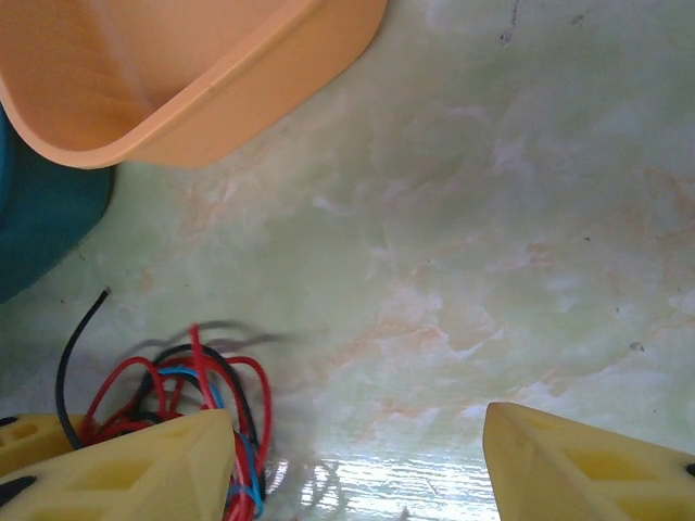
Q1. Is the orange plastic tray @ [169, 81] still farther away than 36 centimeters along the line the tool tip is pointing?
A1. No

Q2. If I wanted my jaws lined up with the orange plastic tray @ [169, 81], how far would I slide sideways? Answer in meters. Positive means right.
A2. -0.093

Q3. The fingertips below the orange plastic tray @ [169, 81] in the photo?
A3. Yes

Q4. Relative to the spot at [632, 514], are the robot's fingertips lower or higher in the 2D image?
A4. Higher

